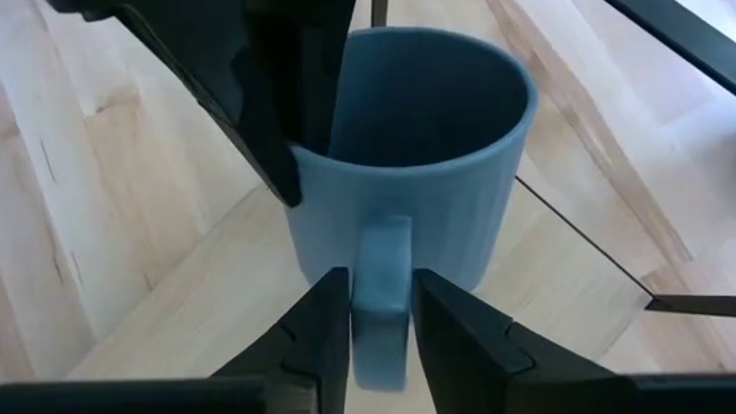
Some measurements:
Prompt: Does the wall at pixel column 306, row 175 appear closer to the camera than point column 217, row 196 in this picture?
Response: yep

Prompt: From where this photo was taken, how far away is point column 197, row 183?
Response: 28.8 cm

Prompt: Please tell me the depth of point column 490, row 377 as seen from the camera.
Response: 6.7 cm

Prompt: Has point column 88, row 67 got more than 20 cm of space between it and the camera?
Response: yep

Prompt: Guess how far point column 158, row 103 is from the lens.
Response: 30.0 cm

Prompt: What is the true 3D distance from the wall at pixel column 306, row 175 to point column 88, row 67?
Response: 28.0 cm

